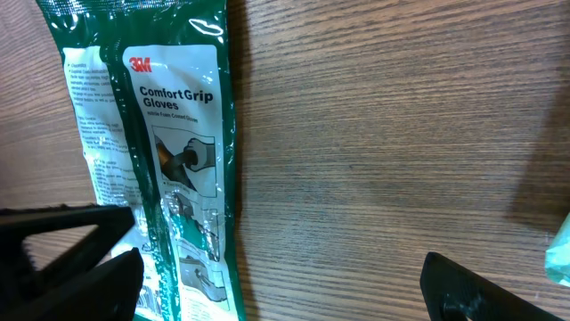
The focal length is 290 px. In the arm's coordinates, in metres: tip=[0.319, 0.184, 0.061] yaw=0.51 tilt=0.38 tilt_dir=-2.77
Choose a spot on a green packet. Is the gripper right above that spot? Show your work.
Green packet: pixel (143, 48)
Where the gripper would land: (332, 178)
Error right in the image ≈ -0.108 m
Error up in the image ≈ 0.065 m
Image right, in the arm's axes = (cos(yaw), sin(yaw)) = (cos(0.51), sin(0.51)) = (0.873, 0.488)
Image up, in the arm's axes = (-sin(yaw), cos(yaw)) = (-0.488, 0.873)
Move = error right * image right + error up * image up = -0.108 * (0.873, 0.488) + 0.065 * (-0.488, 0.873) = (-0.126, 0.004) m
New position = tip + move = (0.319, 0.184) + (-0.126, 0.004) = (0.193, 0.188) m
Length of the move = sqrt((-0.126)^2 + 0.004^2) = 0.126 m
Lined up (within 0.02 m)? 0.126 >= 0.02, so no
